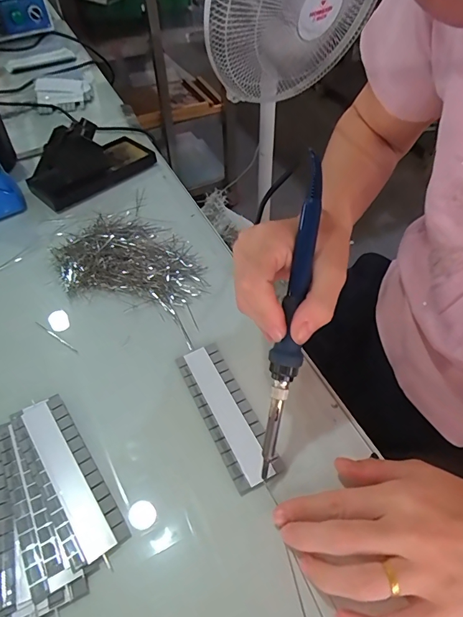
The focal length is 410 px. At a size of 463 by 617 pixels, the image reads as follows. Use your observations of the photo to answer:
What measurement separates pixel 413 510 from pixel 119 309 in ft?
0.976

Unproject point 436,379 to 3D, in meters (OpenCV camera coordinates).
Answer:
(0.186, 0.065, 0.368)

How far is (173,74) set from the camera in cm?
175.7

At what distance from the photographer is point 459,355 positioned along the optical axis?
1.070 ft

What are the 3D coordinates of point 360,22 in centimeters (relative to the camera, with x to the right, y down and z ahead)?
(28.5, -63.7, 90.2)

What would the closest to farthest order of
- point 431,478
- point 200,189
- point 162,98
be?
point 431,478 → point 162,98 → point 200,189

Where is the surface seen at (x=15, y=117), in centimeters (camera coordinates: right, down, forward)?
(-36.3, -32.1, 68.3)

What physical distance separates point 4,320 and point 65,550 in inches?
9.05

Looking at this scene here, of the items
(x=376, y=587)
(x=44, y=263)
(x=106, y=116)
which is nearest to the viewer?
(x=376, y=587)

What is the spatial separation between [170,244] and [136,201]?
10.2cm

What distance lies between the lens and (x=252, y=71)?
2.762ft

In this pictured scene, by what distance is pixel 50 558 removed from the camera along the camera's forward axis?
10.14 inches

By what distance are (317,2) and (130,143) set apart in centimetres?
45.5

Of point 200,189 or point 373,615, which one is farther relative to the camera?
point 200,189

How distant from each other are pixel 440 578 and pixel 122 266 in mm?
371

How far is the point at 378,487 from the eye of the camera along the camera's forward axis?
258 mm

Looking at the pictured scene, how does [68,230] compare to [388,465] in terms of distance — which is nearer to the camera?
[388,465]

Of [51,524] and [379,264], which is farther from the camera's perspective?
[379,264]

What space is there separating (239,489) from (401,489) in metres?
0.106

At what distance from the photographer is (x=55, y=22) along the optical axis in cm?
111.7

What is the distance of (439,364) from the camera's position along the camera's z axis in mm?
368

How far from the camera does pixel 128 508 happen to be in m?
0.282

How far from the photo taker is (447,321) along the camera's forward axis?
31.8cm
